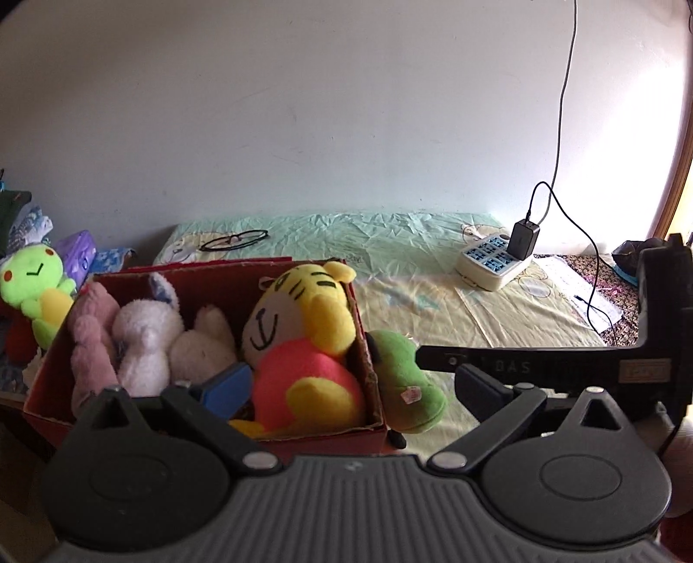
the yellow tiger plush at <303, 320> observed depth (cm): 23.8
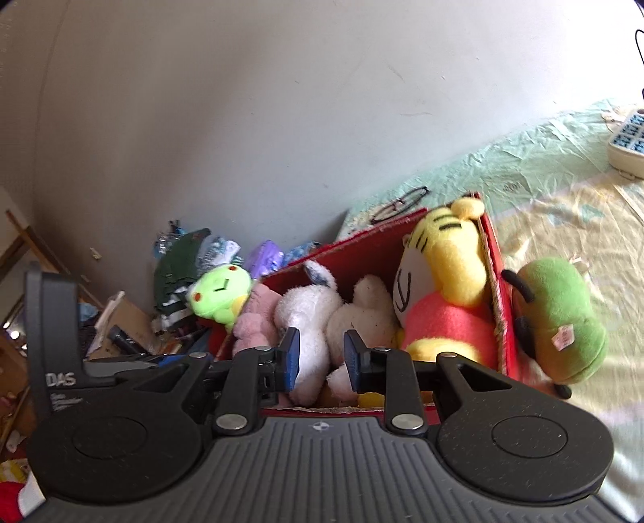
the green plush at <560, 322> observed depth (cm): 14.6
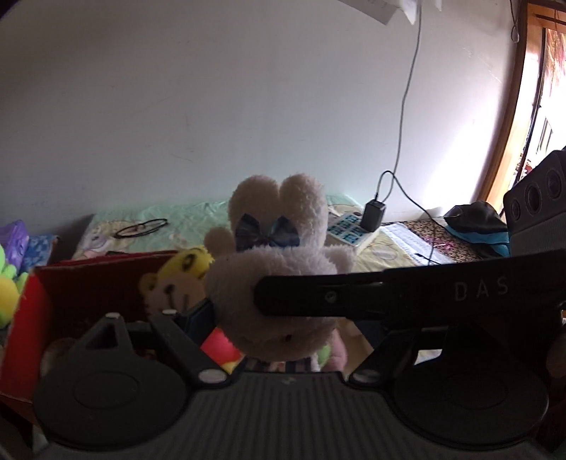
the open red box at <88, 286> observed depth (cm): 25.5
